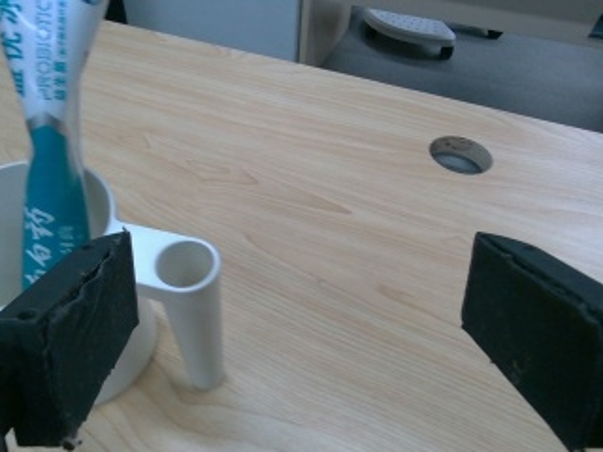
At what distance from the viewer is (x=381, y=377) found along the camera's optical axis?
8.47 inches

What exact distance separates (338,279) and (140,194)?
15.4cm

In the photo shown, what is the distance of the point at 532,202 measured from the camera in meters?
0.314

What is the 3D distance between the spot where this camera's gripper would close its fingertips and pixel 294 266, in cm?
14.6

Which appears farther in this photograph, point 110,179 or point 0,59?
point 0,59

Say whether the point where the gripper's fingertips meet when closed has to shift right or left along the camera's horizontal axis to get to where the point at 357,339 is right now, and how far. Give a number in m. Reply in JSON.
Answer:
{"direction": "right", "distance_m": 0.031}

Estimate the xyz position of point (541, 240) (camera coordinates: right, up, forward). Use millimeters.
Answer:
(160, -9, 289)

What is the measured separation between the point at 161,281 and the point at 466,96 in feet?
5.523

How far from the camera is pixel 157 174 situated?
30.5 cm

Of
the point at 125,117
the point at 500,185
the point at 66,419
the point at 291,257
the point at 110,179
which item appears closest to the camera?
the point at 66,419

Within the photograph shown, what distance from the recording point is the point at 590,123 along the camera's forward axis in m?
1.520

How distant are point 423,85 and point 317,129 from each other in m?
1.427

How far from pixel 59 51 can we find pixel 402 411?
205 mm

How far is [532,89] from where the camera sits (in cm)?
165.6

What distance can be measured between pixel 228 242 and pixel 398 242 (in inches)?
4.41

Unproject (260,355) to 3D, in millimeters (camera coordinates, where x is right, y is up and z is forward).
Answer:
(-22, -69, 217)

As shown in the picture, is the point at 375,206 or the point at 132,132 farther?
the point at 132,132

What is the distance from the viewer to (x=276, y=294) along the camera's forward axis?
0.797 feet

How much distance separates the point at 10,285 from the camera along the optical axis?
0.597ft

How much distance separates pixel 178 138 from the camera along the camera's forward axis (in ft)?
1.102

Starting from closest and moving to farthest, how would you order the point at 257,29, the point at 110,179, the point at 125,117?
the point at 110,179 < the point at 125,117 < the point at 257,29

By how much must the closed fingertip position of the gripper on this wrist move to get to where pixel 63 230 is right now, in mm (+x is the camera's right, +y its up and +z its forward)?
(-76, 5, 14)

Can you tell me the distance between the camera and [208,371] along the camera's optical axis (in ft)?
0.615

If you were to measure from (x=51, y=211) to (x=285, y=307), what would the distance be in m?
0.143

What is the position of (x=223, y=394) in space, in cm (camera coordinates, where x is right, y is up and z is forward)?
(-3.9, -8.4, 20.2)

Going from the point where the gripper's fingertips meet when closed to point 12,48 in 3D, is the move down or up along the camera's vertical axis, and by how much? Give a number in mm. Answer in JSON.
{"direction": "up", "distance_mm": 53}

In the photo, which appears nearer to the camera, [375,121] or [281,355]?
[281,355]
